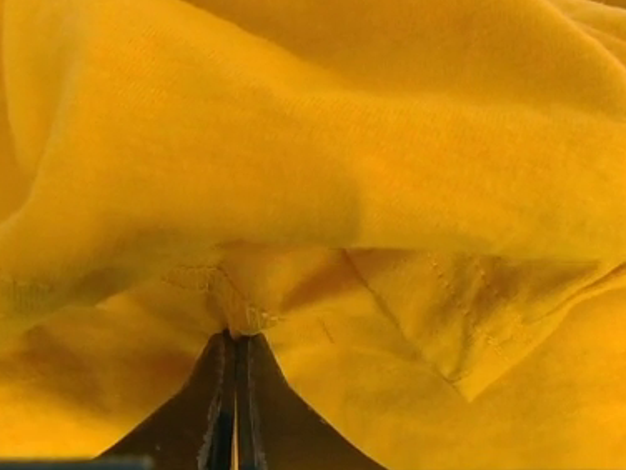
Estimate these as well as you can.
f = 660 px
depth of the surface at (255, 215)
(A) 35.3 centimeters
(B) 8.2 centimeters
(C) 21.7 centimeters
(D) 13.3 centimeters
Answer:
D
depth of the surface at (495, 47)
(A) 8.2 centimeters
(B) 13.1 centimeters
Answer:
B
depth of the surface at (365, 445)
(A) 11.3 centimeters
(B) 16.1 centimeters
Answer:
B
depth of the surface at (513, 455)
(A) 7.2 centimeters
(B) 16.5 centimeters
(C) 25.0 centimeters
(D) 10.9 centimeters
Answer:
B
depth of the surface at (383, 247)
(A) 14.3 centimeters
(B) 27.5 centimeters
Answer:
A
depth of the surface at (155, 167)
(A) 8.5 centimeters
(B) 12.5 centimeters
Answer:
B
